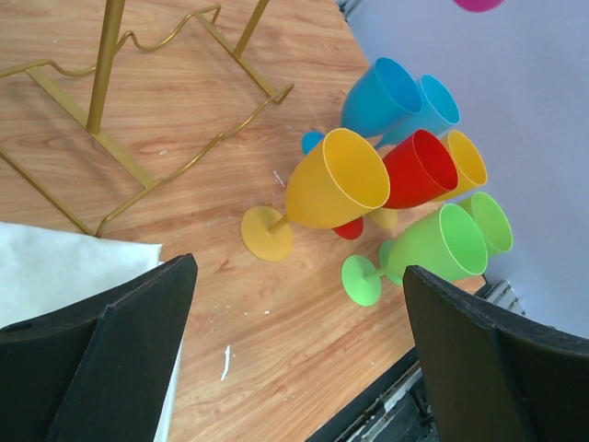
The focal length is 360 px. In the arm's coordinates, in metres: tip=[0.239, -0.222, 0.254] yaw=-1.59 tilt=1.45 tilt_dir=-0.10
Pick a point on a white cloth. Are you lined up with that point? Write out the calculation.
White cloth: pixel (51, 269)
Spot straight below the gripper: (154, 358)
Offset right in the image ≈ -0.101 m
Offset up in the image ≈ 0.054 m
Image right, in the arm's axes = (cos(yaw), sin(yaw)) = (cos(-1.59), sin(-1.59)) = (-0.019, -1.000)
Image up, in the arm's axes = (-sin(yaw), cos(yaw)) = (1.000, -0.019)
Move = offset right · image right + offset up · image up = -0.101 · (-0.019, -1.000) + 0.054 · (1.000, -0.019) = (0.056, 0.100) m
New position = tip + move = (0.239, -0.222) + (0.056, 0.100) = (0.295, -0.122) m
Distance to move = √(0.056² + 0.100²) = 0.115 m
Lined up (within 0.02 m)? 0.115 ≥ 0.02, so no
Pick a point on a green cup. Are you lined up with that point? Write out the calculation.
Green cup: pixel (488, 214)
Spot straight below the gripper: (154, 358)
Offset right in the image ≈ 0.345 m
Offset up in the image ≈ 0.203 m
Image right, in the arm's axes = (cos(yaw), sin(yaw)) = (cos(-1.59), sin(-1.59)) = (-0.019, -1.000)
Image up, in the arm's axes = (-sin(yaw), cos(yaw)) = (1.000, -0.019)
Move = offset right · image right + offset up · image up = 0.345 · (-0.019, -1.000) + 0.203 · (1.000, -0.019) = (0.196, -0.349) m
New position = tip + move = (0.239, -0.222) + (0.196, -0.349) = (0.435, -0.571) m
Distance to move = √(0.196² + (-0.349)²) = 0.400 m
Lined up (within 0.02 m)? 0.400 ≥ 0.02, so no
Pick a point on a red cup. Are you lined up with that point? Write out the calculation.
Red cup: pixel (420, 165)
Spot straight below the gripper: (154, 358)
Offset right in the image ≈ 0.198 m
Offset up in the image ≈ 0.205 m
Image right, in the arm's axes = (cos(yaw), sin(yaw)) = (cos(-1.59), sin(-1.59)) = (-0.019, -1.000)
Image up, in the arm's axes = (-sin(yaw), cos(yaw)) = (1.000, -0.019)
Move = offset right · image right + offset up · image up = 0.198 · (-0.019, -1.000) + 0.205 · (1.000, -0.019) = (0.201, -0.202) m
New position = tip + move = (0.239, -0.222) + (0.201, -0.202) = (0.440, -0.424) m
Distance to move = √(0.201² + (-0.202)²) = 0.285 m
Lined up (within 0.02 m)? 0.285 ≥ 0.02, so no
